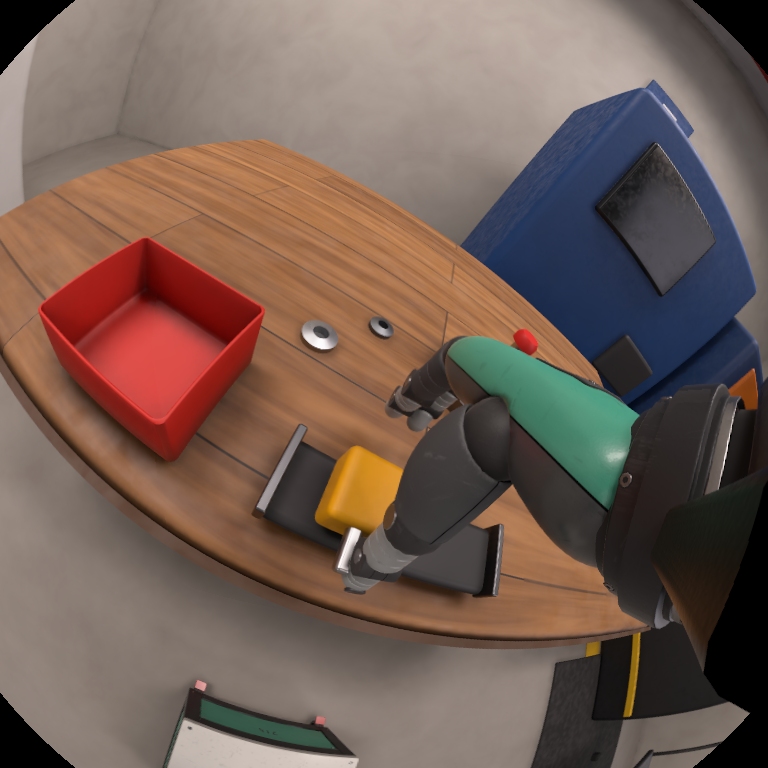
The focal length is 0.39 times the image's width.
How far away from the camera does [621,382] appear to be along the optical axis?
1.234 metres

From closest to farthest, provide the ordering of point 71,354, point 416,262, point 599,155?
point 71,354 → point 416,262 → point 599,155

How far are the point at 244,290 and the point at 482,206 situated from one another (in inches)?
92.05

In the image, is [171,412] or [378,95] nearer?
[171,412]

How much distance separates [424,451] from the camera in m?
0.105

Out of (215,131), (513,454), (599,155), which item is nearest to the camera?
(513,454)

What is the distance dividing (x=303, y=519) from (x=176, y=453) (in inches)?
4.15

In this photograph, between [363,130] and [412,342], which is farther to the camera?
[363,130]

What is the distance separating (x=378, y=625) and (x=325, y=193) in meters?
0.805

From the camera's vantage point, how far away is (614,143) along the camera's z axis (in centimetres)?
59.7

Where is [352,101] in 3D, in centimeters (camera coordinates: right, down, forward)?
(-25.0, -224.5, 159.1)

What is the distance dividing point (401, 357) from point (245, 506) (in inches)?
10.45

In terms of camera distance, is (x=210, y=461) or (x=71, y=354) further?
(x=210, y=461)

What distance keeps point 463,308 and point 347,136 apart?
2280 mm

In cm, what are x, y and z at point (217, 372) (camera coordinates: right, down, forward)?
(-11.8, -0.8, 18.8)

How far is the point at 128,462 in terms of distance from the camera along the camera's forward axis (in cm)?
16.0

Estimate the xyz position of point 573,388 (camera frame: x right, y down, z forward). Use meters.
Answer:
(0.057, 0.001, 0.077)

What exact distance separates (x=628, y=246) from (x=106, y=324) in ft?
4.892

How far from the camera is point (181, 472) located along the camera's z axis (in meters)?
0.182

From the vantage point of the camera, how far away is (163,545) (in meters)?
0.669

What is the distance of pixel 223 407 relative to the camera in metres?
0.230

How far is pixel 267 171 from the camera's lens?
1.830ft

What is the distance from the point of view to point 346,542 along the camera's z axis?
6.16 inches
